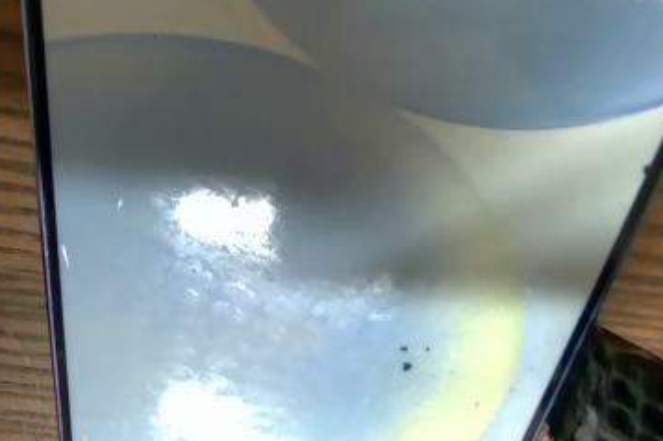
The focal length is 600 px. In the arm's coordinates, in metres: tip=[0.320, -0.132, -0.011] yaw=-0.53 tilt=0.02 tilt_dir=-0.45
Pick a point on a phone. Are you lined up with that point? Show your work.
Phone: pixel (365, 88)
Going straight down, the gripper lands at: (267, 350)
Gap right in the picture ≈ 0.012 m
Gap up in the picture ≈ 0.045 m
Picture right, in the arm's axes = (cos(yaw), sin(yaw)) = (cos(-0.53), sin(-0.53)) = (0.863, -0.506)
Picture up, in the arm's axes = (-sin(yaw), cos(yaw)) = (0.506, 0.863)
Move = gap right × picture right + gap up × picture up = 0.012 × (0.863, -0.506) + 0.045 × (0.506, 0.863) = (0.033, 0.033) m
Goal = tip + move = (0.320, -0.132) + (0.033, 0.033) = (0.353, -0.099) m
Length of the move = √(0.033² + 0.033²) = 0.047 m
Lined up (within 0.02 m)? 0.047 ≥ 0.02, so no
